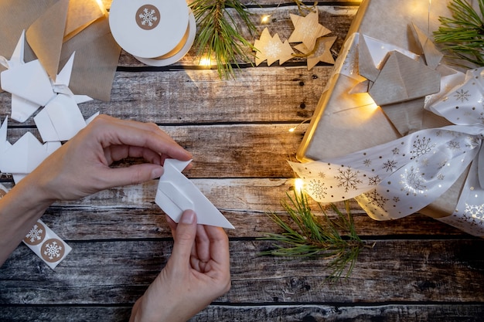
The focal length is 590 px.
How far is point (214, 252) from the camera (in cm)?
56.8
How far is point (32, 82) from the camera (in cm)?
63.3
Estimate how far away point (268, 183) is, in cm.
63.0
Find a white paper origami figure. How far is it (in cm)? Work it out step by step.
Pixel: (62, 110)
Edge pixels: (55, 140), (73, 54)
Span in the image = √((73 - 55)² + (140 - 54)²) = 88 px
Actual span ≈ 9.5 cm
Distance = focal length × actual span / span in the image = 590 × 9.5 / 88 = 63.7 cm
